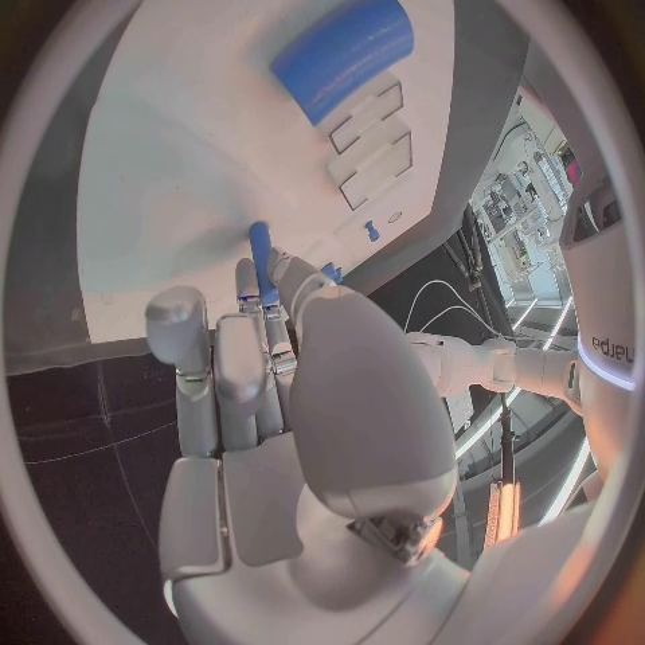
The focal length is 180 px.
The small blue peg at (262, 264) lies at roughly 5.0 inches from the camera.
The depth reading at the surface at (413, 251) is 19.2 inches.
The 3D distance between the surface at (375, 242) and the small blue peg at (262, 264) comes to 9.3 inches.
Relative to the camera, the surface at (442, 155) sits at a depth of 6.0 inches.
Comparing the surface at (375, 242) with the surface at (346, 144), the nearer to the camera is the surface at (346, 144).
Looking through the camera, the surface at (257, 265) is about 5.0 inches away.
